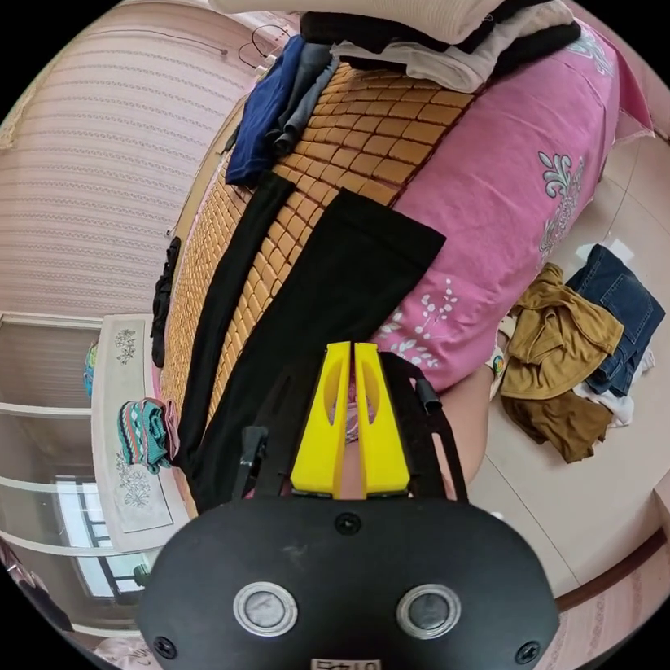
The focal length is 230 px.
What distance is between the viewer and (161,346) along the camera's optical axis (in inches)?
44.33

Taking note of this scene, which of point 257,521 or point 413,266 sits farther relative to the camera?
point 413,266

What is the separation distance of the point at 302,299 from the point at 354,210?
0.322 ft

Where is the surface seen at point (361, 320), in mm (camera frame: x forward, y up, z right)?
(180, 12, 21)

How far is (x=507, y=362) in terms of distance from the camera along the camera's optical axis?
46.8cm

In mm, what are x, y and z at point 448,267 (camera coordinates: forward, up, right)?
(143, 48, 78)

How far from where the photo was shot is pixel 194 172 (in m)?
1.338

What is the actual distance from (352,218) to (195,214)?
1045mm

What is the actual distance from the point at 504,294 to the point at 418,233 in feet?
0.277

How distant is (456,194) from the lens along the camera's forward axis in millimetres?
131

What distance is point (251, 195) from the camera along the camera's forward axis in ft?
1.262

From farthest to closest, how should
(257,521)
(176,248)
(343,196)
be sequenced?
(176,248) → (343,196) → (257,521)

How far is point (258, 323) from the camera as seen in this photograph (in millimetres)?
285

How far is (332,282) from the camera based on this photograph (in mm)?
201

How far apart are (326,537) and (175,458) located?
3.361 feet

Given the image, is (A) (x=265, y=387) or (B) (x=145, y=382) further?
(B) (x=145, y=382)

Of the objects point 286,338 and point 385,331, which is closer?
point 385,331

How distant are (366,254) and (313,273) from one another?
0.060 m

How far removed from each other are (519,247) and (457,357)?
0.336 feet

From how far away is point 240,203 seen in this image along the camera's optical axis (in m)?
0.421

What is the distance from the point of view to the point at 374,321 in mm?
172

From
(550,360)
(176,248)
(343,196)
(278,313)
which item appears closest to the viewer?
(343,196)

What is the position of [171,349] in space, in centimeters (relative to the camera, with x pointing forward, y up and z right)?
(88.3, -5.7, -73.8)
